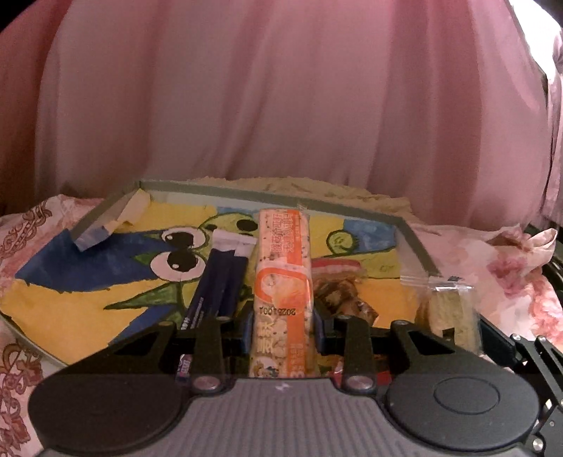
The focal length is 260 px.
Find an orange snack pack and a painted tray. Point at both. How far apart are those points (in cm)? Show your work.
Orange snack pack: at (283, 281), depth ≈ 14.1 cm
Painted tray: at (415, 243), depth ≈ 26.4 cm
Offset in the image plane ≈ 14.9 cm
Depth offset = 26.4 − 14.1 = 12.3 cm
Straight-line distance = √(offset in the image plane² + depth offset²) = √(14.9² + 12.3²) = 19.3 cm
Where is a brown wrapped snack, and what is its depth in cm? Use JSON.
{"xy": [343, 299], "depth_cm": 18.9}
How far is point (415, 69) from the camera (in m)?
0.334
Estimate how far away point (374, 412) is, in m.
0.048
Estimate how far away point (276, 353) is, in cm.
12.0
